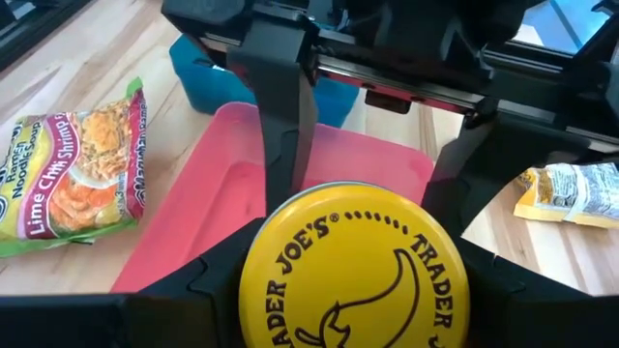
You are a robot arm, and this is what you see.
<question>Report the depth value at the point at column 272, row 334. Give it in centimeters.</question>
<answer>6.2 centimeters</answer>
<question>Quick one: depth of the point at column 307, row 230 (centimeters)?</question>
<answer>6.3 centimeters</answer>
<question>camera to the point at column 362, row 221 distance pls
Give it in centimeters.</question>
<answer>6.4 centimeters</answer>
<question>I wonder if the point at column 454, row 222 is further away from the camera than the point at column 419, row 273.</question>
<answer>yes</answer>
<question>At what distance from the camera does the point at column 231, row 323 appear (centimeters)?</question>
<answer>6.8 centimeters</answer>
<question>What is the direct line distance between the point at column 272, row 334 and the point at column 231, row 323 (centimeters)?</question>
<answer>1.2 centimeters</answer>
<question>I'd like the distance from the camera to the point at column 266, row 309. Give it in centimeters.</question>
<answer>6.2 centimeters</answer>
